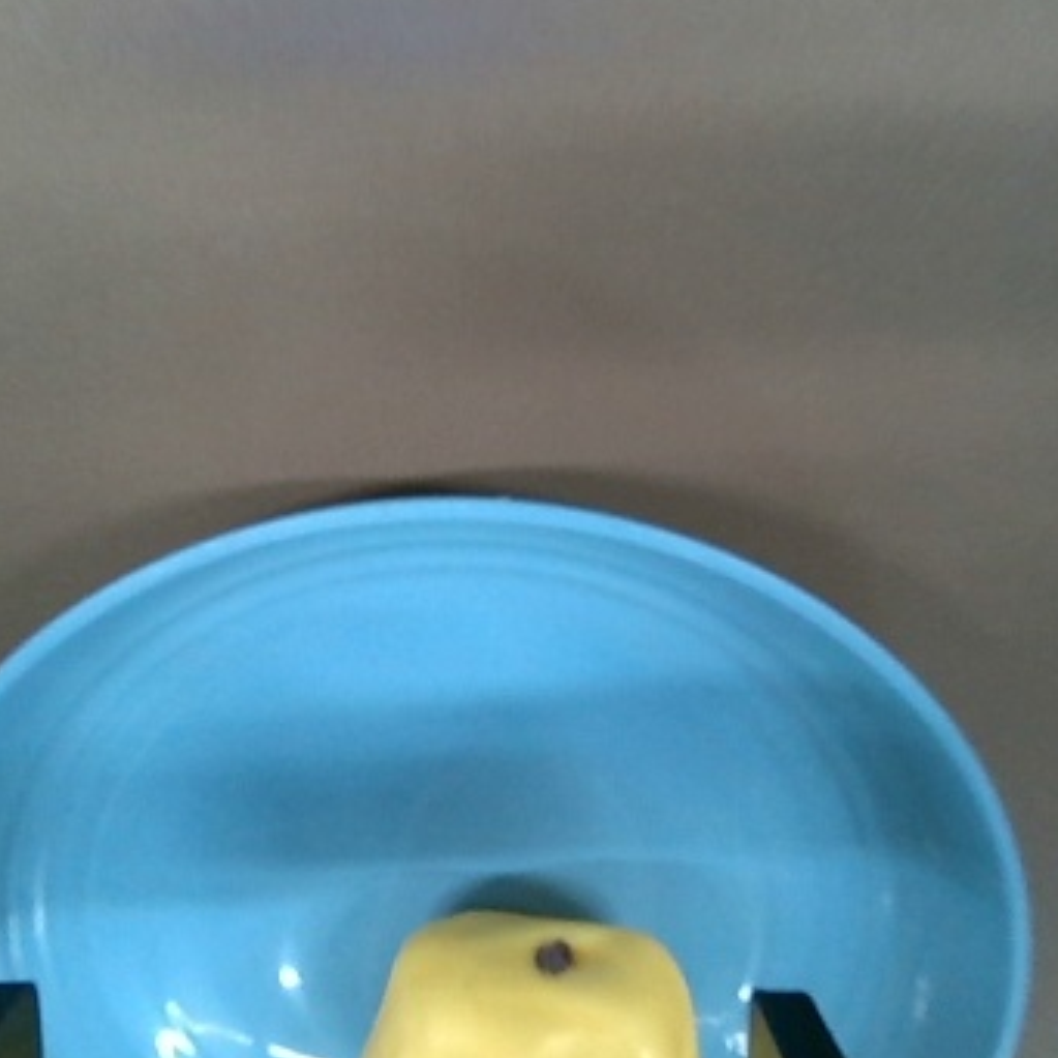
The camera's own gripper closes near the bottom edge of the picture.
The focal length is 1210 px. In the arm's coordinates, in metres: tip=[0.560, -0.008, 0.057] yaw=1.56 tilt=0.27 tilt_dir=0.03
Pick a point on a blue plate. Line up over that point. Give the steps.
Blue plate: at (336, 727)
Going straight down, the gripper lands at: (417, 810)
Error right in the picture ≈ -0.013 m
Error up in the picture ≈ 0.017 m
Picture right, in the arm's axes = (cos(yaw), sin(yaw)) = (cos(1.56), sin(1.56)) = (0.011, 1.000)
Picture up, in the arm's axes = (-sin(yaw), cos(yaw)) = (-1.000, 0.011)
Move = error right · picture right + error up · picture up = -0.013 · (0.011, 1.000) + 0.017 · (-1.000, 0.011) = (-0.017, -0.013) m
New position = tip + move = (0.560, -0.008) + (-0.017, -0.013) = (0.543, -0.021) m
Distance to move = √((-0.017)² + (-0.013)²) = 0.021 m
Lined up already (within 0.02 m)? 0.021 ≥ 0.02, so no
